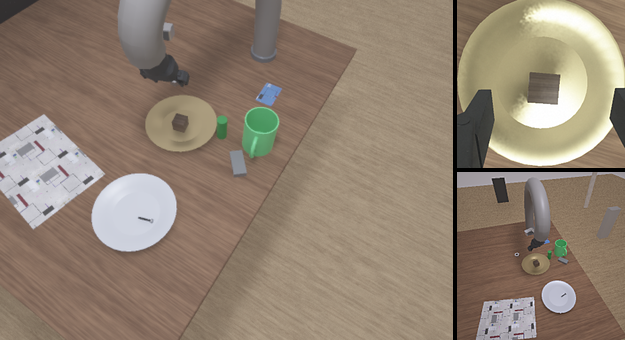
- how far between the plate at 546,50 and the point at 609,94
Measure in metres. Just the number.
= 0.098
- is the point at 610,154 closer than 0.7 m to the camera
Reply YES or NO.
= YES.
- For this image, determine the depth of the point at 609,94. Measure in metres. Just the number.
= 0.290
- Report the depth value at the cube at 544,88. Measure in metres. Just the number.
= 0.260
